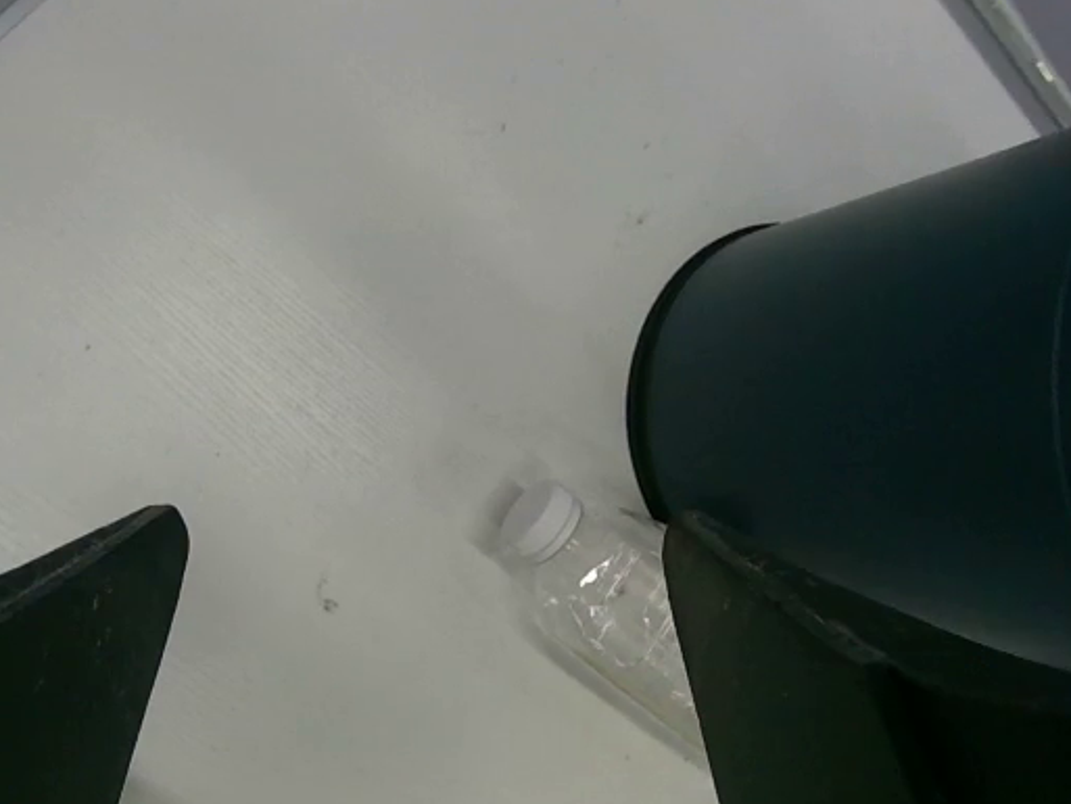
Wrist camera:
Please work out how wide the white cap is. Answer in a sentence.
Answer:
The white cap is approximately 3.6 cm in width.
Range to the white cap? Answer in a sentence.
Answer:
From the viewpoint of this photo, the white cap is 43.6 cm away.
